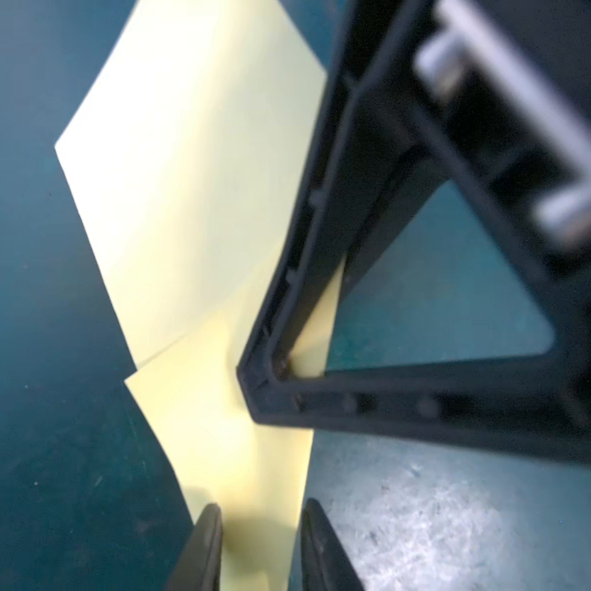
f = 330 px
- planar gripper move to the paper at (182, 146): 1.4 in left; 3.2 in up
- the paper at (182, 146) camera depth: 6.2 in
